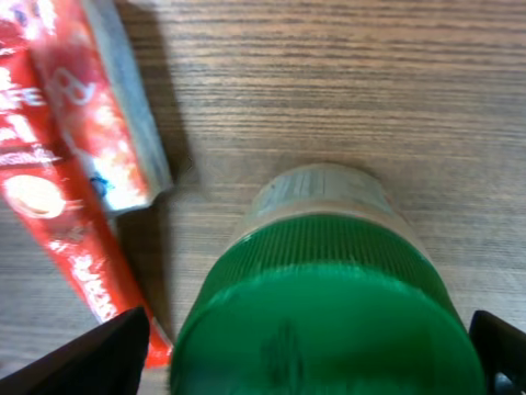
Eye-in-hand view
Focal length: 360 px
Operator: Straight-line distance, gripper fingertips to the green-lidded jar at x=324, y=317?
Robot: 30 mm
